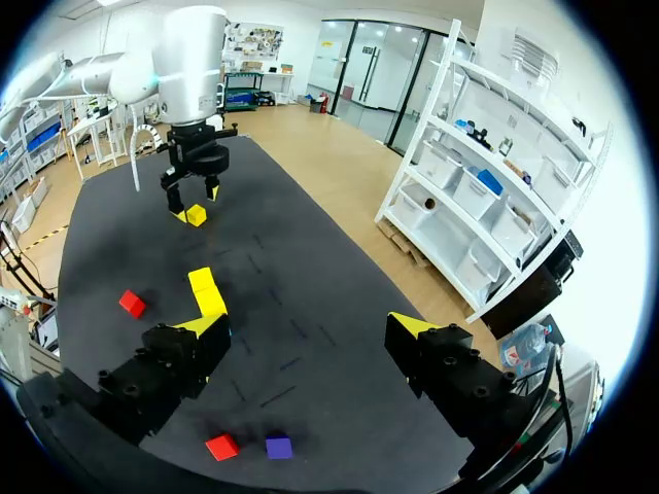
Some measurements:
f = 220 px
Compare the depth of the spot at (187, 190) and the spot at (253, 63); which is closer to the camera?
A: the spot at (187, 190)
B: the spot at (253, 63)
A
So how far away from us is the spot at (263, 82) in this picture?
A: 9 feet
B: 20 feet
A
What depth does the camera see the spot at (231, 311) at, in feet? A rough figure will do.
1 foot
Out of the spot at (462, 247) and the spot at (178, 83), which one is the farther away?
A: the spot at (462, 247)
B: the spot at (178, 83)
A
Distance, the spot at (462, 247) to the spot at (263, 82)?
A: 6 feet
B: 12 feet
B
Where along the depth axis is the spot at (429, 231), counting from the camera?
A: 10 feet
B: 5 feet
B
